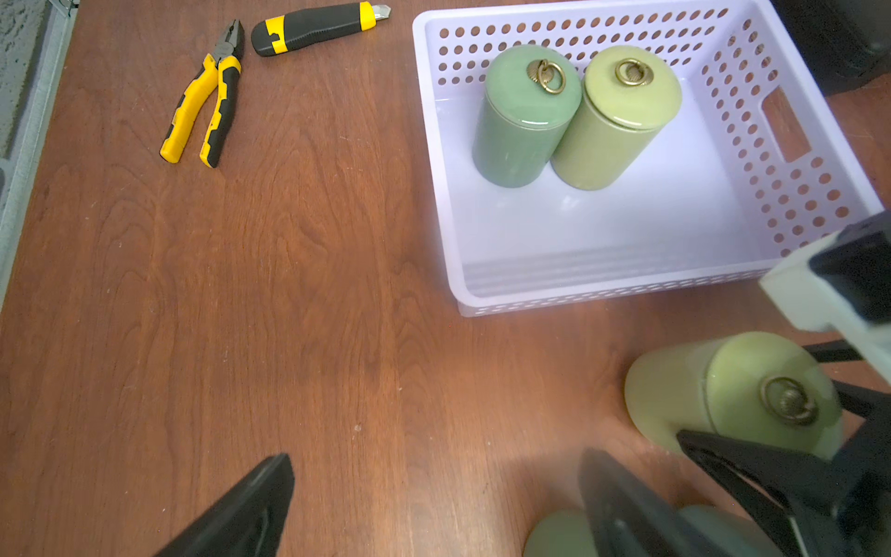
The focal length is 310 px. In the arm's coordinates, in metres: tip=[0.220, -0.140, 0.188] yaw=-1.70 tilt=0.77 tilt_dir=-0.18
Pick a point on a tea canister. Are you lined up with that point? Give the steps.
Tea canister: pixel (713, 385)
Spot straight below the gripper: (428, 416)
Offset right in the image: about 0.165 m
Offset up in the image: about 0.021 m
Image right, in the arm's axes = (cos(yaw), sin(yaw)) = (cos(-1.70), sin(-1.70)) = (-0.129, -0.992)
Image up, in the arm's axes = (-sin(yaw), cos(yaw)) = (0.992, -0.129)
Move = offset right * image right + offset up * image up = 0.165 * (-0.129, -0.992) + 0.021 * (0.992, -0.129) = (0.000, -0.166) m
New position = tip + move = (0.220, -0.140) + (0.000, -0.166) = (0.220, -0.306) m
Length of the move = sqrt(0.000^2 + (-0.166)^2) = 0.166 m
Lined up (within 0.02 m)? 0.166 >= 0.02, so no
